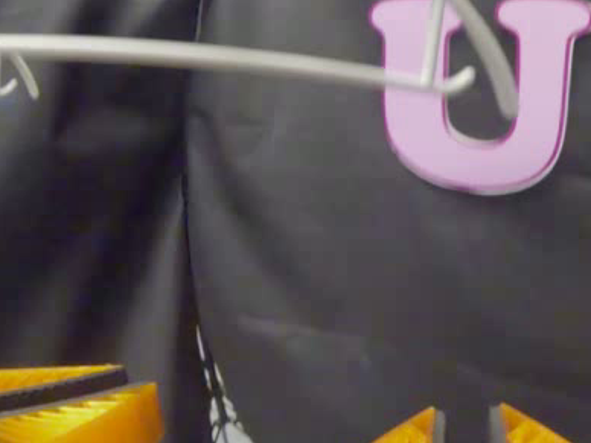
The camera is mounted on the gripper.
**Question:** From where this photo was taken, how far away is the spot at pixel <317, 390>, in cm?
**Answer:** 78.6 centimetres

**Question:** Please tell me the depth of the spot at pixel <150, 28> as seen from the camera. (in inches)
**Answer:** 28.1 inches

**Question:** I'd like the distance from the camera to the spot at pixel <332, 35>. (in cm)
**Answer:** 65.6 centimetres

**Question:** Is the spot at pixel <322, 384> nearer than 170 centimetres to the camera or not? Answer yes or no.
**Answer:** yes

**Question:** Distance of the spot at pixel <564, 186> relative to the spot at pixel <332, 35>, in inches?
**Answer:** 15.8 inches

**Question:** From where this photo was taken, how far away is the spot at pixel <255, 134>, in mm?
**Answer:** 776 millimetres

